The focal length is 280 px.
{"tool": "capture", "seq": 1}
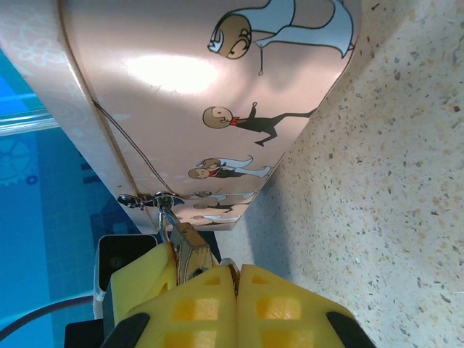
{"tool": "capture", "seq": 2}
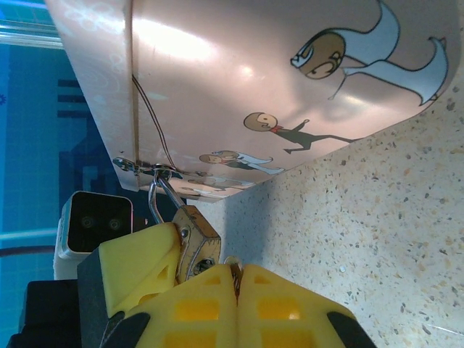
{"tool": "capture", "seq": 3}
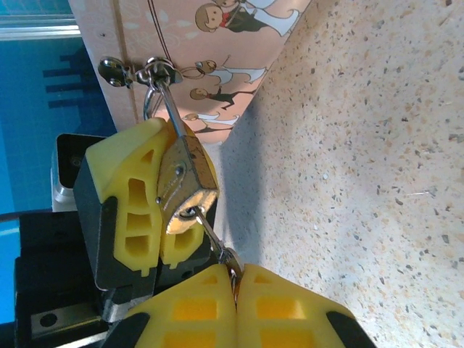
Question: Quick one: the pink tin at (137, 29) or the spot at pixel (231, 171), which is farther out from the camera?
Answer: The spot at pixel (231, 171).

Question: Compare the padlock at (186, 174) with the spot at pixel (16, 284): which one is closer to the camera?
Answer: The padlock at (186, 174).

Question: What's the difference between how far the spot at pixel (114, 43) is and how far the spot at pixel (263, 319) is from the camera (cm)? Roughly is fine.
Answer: Approx. 5 cm.

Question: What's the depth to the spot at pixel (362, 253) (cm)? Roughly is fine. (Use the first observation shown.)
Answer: Approx. 16 cm.

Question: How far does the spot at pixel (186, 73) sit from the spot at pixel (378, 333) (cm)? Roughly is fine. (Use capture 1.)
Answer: Approx. 17 cm.

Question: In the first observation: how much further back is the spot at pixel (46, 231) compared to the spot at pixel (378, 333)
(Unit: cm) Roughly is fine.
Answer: Approx. 55 cm.

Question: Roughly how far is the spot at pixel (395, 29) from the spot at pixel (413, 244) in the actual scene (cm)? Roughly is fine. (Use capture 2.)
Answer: Approx. 9 cm.

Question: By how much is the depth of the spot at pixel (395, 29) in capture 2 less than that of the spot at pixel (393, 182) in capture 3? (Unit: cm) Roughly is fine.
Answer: 6 cm.

